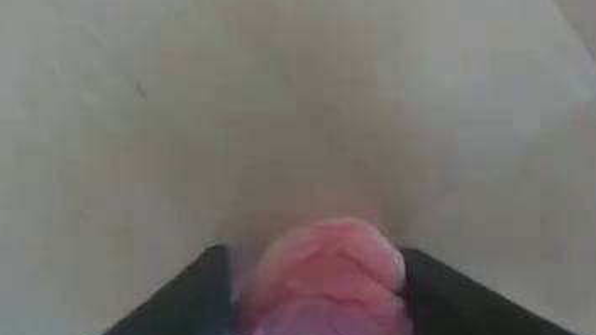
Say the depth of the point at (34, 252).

4.1 in

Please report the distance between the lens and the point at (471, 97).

4.0 in

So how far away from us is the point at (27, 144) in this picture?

3.9 in

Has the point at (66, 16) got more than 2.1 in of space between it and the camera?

yes

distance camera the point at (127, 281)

4.2 in

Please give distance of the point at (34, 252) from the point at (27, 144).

0.9 in

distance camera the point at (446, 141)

4.1 in

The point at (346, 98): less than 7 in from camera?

yes

